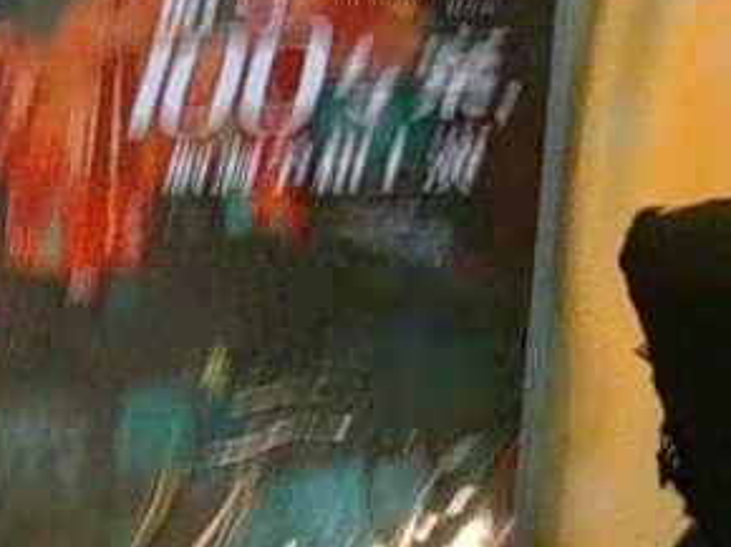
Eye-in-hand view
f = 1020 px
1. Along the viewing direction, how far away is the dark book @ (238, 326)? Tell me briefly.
I'd estimate 6.7 inches.
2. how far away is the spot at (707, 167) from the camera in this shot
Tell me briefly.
I'd say 6.7 inches.
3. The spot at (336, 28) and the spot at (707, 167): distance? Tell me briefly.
roughly 2.8 inches
